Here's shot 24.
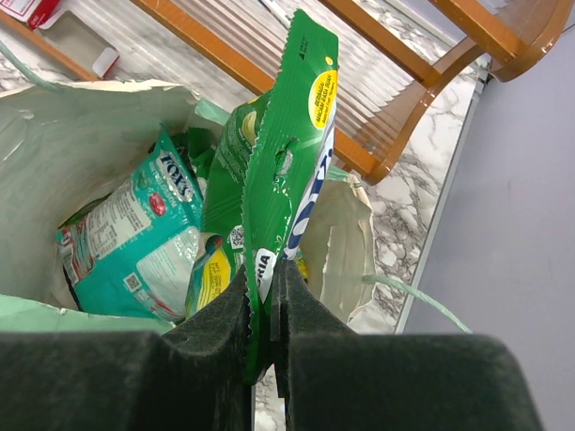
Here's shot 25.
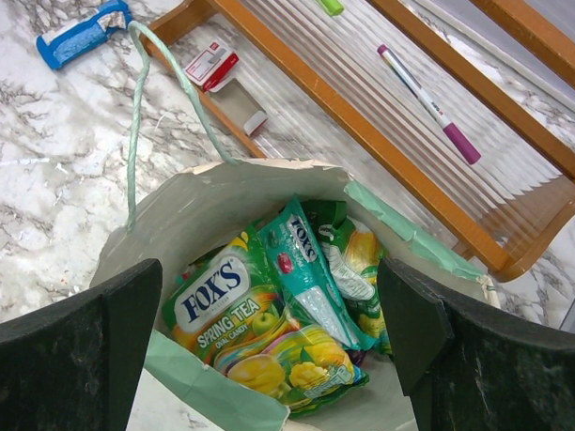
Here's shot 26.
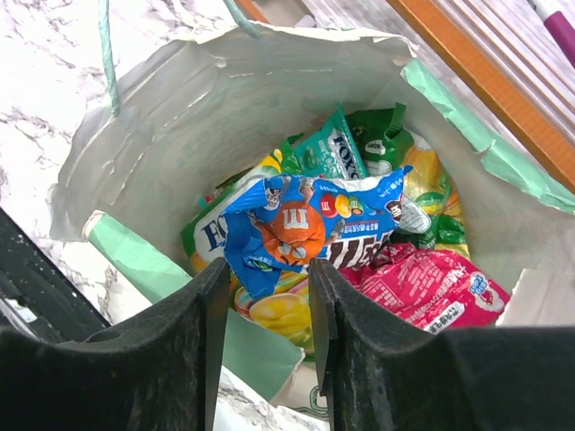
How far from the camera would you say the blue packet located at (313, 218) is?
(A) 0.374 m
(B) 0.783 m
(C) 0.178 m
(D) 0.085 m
C

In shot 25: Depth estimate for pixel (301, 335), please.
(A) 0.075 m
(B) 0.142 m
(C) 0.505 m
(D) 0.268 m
D

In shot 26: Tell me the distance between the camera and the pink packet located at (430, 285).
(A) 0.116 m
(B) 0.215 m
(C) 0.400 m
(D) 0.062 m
B

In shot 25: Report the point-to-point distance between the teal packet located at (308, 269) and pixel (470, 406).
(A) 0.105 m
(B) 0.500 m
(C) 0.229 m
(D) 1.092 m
C

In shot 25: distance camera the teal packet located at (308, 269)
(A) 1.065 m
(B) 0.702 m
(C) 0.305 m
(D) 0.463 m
C

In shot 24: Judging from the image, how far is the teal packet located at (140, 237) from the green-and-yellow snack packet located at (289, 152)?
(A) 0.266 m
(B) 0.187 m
B

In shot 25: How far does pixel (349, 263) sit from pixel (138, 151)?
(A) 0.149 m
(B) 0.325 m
B

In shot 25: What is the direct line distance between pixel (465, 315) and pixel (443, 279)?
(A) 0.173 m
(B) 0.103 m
A

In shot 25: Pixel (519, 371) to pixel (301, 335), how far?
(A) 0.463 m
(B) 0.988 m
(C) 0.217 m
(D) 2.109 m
C

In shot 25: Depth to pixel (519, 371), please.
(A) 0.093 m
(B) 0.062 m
B

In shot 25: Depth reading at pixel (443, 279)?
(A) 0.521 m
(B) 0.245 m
B

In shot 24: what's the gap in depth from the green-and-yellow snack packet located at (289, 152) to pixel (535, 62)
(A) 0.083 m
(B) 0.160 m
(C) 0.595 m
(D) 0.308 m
A

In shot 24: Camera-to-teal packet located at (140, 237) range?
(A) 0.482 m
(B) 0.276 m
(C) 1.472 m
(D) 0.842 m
B

